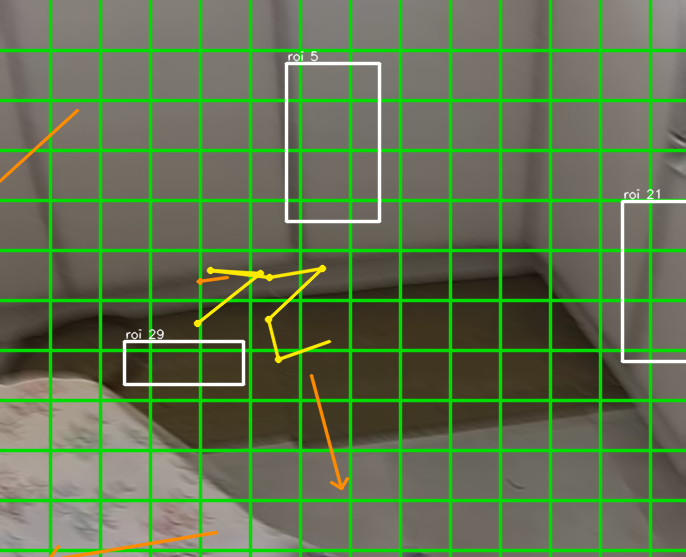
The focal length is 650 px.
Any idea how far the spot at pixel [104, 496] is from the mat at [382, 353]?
62.4 cm
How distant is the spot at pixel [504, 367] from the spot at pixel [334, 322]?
29.4 cm
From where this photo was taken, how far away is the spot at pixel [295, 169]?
102.5 cm
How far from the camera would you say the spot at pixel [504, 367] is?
95.7 cm
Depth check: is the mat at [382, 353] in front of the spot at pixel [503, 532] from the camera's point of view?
nope
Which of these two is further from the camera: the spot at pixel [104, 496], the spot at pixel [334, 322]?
the spot at pixel [334, 322]
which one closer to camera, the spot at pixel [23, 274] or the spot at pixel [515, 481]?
the spot at pixel [515, 481]
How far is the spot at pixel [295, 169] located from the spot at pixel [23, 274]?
49.7 cm
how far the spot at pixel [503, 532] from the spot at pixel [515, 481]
8.4 cm
